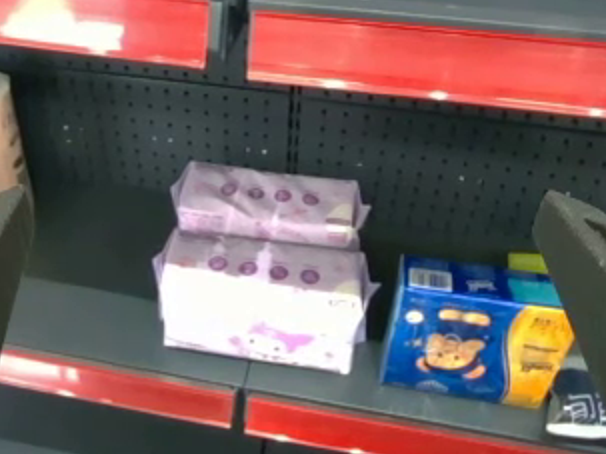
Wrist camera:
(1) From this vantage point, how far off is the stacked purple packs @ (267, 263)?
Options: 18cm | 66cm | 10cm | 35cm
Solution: 66cm
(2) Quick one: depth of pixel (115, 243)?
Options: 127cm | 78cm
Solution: 78cm
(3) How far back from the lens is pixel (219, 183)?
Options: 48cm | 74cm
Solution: 74cm
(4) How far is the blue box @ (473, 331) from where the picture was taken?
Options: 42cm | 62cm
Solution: 62cm
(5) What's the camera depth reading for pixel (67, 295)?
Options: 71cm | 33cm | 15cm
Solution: 71cm
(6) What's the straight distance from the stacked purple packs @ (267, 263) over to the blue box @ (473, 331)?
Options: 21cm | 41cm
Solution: 21cm
